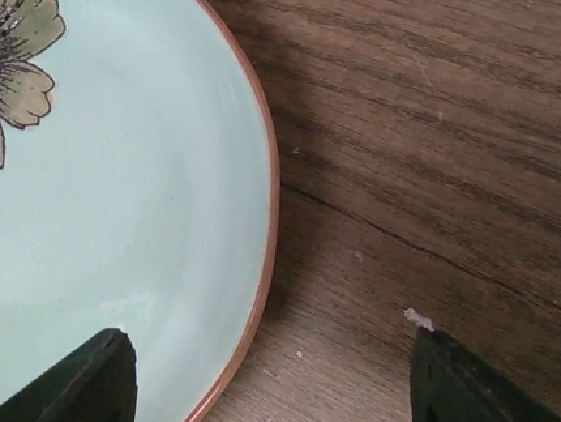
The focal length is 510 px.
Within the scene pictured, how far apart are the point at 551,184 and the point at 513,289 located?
32mm

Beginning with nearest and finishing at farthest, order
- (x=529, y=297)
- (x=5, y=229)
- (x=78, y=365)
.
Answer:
(x=78, y=365)
(x=529, y=297)
(x=5, y=229)

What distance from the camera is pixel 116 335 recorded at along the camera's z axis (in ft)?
0.303

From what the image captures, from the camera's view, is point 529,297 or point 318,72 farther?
point 318,72

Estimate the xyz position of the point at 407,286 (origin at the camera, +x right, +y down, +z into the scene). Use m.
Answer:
(0.039, 0.023, 0.158)

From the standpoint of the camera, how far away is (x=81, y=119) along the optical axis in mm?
189

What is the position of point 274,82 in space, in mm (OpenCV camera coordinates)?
(-2, -45, 177)

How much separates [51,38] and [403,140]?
141 mm

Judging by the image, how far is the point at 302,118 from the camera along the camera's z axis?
6.81 inches

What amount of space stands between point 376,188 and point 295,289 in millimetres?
42

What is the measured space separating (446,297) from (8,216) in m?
0.162

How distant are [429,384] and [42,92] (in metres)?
0.176

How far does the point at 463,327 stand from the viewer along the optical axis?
15.3cm

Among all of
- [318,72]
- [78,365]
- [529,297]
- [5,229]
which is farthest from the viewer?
[5,229]

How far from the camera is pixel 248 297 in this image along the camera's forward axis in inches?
5.86

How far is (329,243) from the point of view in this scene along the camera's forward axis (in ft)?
0.546

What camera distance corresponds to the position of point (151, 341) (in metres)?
0.172

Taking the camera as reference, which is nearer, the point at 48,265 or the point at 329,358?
the point at 329,358

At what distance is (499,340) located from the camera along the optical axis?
0.492 ft

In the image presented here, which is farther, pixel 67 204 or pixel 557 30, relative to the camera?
pixel 67 204

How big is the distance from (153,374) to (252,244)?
0.185 ft

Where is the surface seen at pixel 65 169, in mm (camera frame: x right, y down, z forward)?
(-81, -16, 189)

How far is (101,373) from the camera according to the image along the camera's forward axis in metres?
0.083
